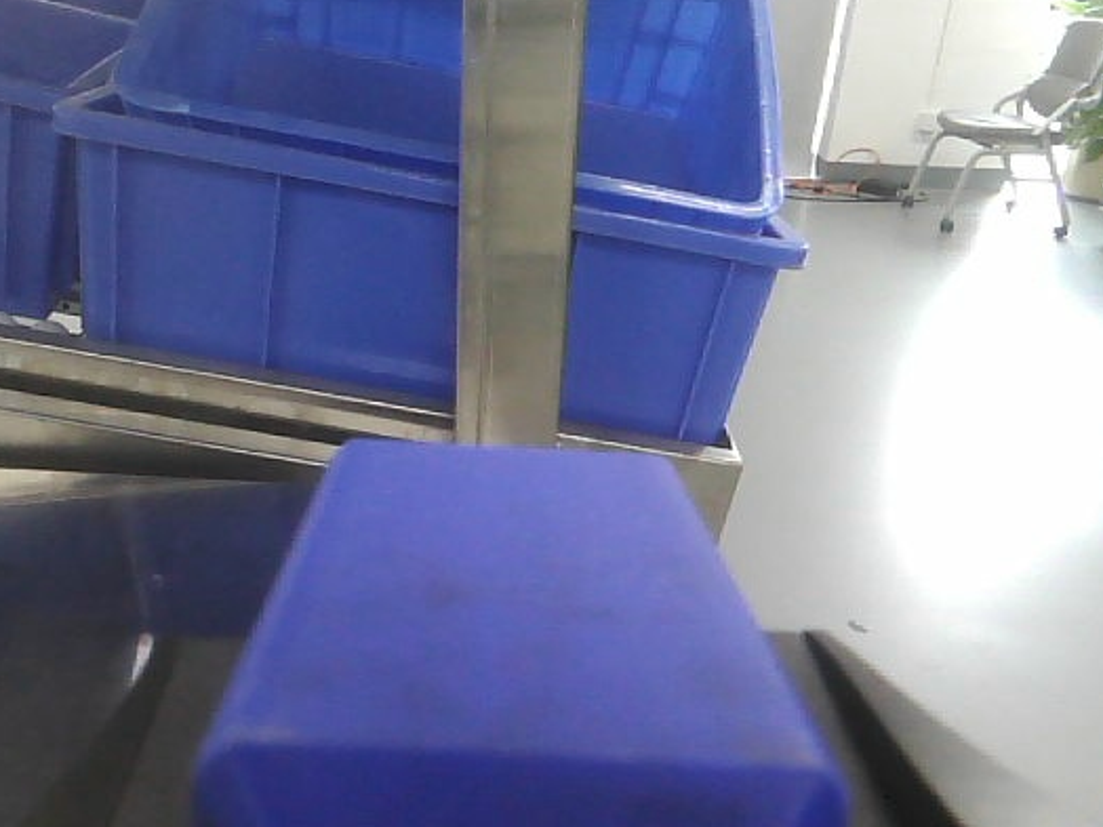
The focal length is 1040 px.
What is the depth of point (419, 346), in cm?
68.9
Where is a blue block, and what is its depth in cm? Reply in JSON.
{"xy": [514, 731], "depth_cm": 7.2}
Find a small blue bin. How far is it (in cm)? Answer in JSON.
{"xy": [331, 47], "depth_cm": 90.9}
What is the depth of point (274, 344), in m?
0.69
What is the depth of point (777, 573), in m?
1.87
